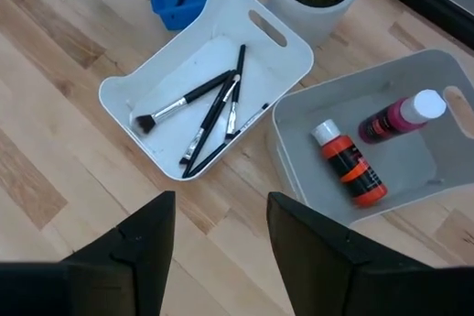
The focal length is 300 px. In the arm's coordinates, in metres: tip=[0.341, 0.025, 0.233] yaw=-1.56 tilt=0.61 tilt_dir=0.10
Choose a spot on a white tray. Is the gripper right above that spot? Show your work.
White tray: pixel (199, 55)
Where the gripper would land: (217, 219)
Error right in the picture: about -0.021 m
Error up in the picture: about 0.209 m
Picture right, in the arm's axes = (cos(yaw), sin(yaw)) = (cos(-1.56), sin(-1.56)) = (0.011, -1.000)
Picture up, in the arm's axes = (-sin(yaw), cos(yaw)) = (1.000, 0.011)
Move = error right * picture right + error up * picture up = -0.021 * (0.011, -1.000) + 0.209 * (1.000, 0.011) = (0.209, 0.023) m
New position = tip + move = (0.341, 0.025) + (0.209, 0.023) = (0.550, 0.048) m
Distance to move = sqrt(0.209^2 + 0.023^2) = 0.210 m
Lined up (within 0.02 m)? 0.210 >= 0.02, so no
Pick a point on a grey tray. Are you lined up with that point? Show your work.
Grey tray: pixel (428, 161)
Where the gripper would land: (217, 219)
Error right in the picture: about 0.250 m
Error up in the picture: about 0.065 m
Picture right, in the arm's axes = (cos(yaw), sin(yaw)) = (cos(-1.56), sin(-1.56)) = (0.011, -1.000)
Picture up, in the arm's axes = (-sin(yaw), cos(yaw)) = (1.000, 0.011)
Move = error right * picture right + error up * picture up = 0.250 * (0.011, -1.000) + 0.065 * (1.000, 0.011) = (0.068, -0.249) m
New position = tip + move = (0.341, 0.025) + (0.068, -0.249) = (0.409, -0.224) m
Distance to move = sqrt(0.068^2 + (-0.249)^2) = 0.258 m
Lined up (within 0.02 m)? 0.258 >= 0.02, so no
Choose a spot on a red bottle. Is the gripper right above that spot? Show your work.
Red bottle: pixel (343, 156)
Where the gripper would land: (217, 219)
Error right in the picture: about 0.139 m
Error up in the picture: about 0.067 m
Picture right, in the arm's axes = (cos(yaw), sin(yaw)) = (cos(-1.56), sin(-1.56)) = (0.011, -1.000)
Picture up, in the arm's axes = (-sin(yaw), cos(yaw)) = (1.000, 0.011)
Move = error right * picture right + error up * picture up = 0.139 * (0.011, -1.000) + 0.067 * (1.000, 0.011) = (0.069, -0.138) m
New position = tip + move = (0.341, 0.025) + (0.069, -0.138) = (0.410, -0.113) m
Distance to move = sqrt(0.069^2 + (-0.138)^2) = 0.154 m
Lined up (within 0.02 m)? 0.154 >= 0.02, so no
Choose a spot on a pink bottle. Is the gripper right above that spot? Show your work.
Pink bottle: pixel (404, 117)
Where the gripper would land: (217, 219)
Error right in the picture: about 0.178 m
Error up in the picture: about 0.091 m
Picture right, in the arm's axes = (cos(yaw), sin(yaw)) = (cos(-1.56), sin(-1.56)) = (0.011, -1.000)
Picture up, in the arm's axes = (-sin(yaw), cos(yaw)) = (1.000, 0.011)
Move = error right * picture right + error up * picture up = 0.178 * (0.011, -1.000) + 0.091 * (1.000, 0.011) = (0.093, -0.177) m
New position = tip + move = (0.341, 0.025) + (0.093, -0.177) = (0.434, -0.152) m
Distance to move = sqrt(0.093^2 + (-0.177)^2) = 0.200 m
Lined up (within 0.02 m)? 0.200 >= 0.02, so no
